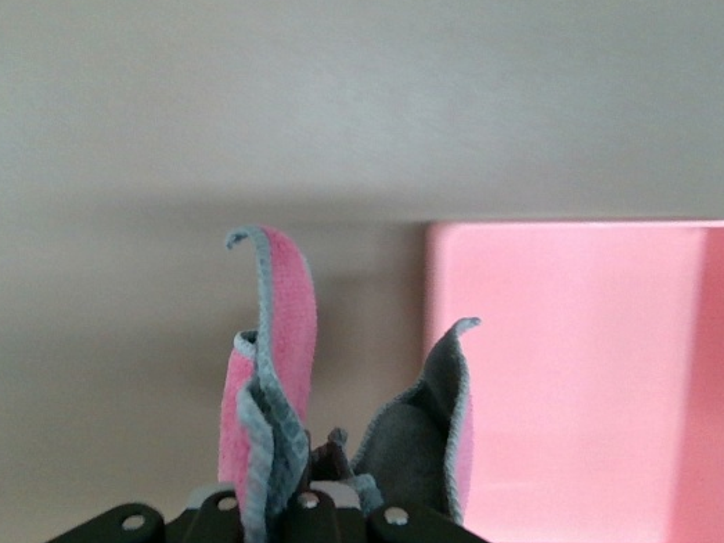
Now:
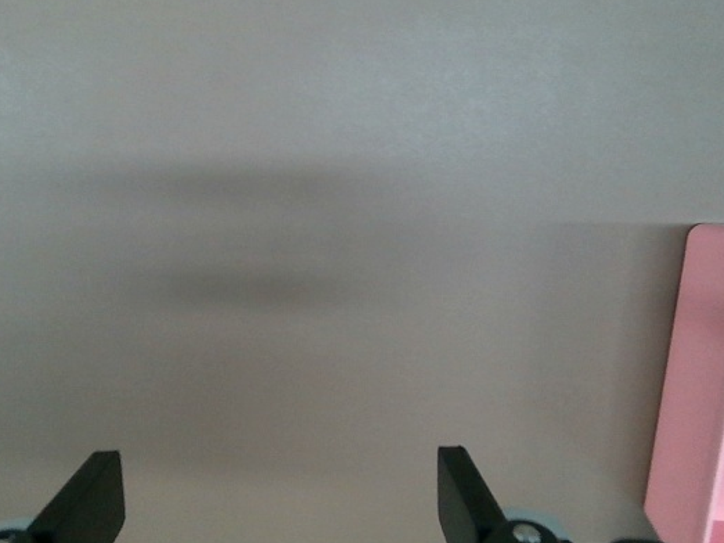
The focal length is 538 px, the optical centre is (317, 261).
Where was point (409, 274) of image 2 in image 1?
[137, 281]
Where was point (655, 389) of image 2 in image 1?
hidden
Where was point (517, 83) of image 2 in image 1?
[227, 71]
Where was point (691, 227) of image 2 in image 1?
[426, 225]
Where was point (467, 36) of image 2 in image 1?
[169, 22]
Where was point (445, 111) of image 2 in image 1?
[155, 103]
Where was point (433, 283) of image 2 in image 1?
[164, 289]
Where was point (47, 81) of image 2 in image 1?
out of view
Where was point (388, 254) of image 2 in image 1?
[113, 259]
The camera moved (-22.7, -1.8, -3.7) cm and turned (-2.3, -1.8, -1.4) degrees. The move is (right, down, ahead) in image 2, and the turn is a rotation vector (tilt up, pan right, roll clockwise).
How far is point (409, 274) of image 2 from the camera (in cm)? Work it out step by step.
In image 1: (137, 281)
Lens distortion: small
Corrected for the turn = (137, 281) rotated by (2.3, 1.8, 1.4) degrees = (156, 255)
Shift in x = 156 - 409 = -253 px
Pixels from centre = 156 - 317 = -161 px
Depth = (focal length · move right - pixels from centre · move ahead) / shift = (538 · (-22.7) - (-161) · (-3.7)) / (-253) = (-12212.6 - 595.7) / (-253) = -12808.3 / (-253) = 50.6 cm
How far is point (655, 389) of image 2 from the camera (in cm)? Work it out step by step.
In image 1: hidden, so can't triangulate
Depth ≈ 51.1 cm
